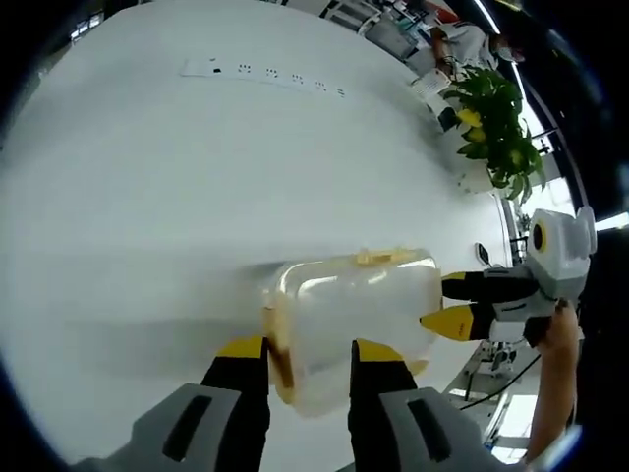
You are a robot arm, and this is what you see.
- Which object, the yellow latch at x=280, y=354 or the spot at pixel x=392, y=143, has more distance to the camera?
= spot at pixel x=392, y=143
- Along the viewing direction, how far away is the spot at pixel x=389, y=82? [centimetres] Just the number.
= 42.9
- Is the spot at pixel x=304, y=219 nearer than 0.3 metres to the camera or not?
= yes
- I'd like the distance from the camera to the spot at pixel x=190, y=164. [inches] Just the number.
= 6.4
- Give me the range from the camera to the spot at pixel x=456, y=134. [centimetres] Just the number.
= 39.5
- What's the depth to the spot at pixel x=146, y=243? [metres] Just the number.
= 0.135
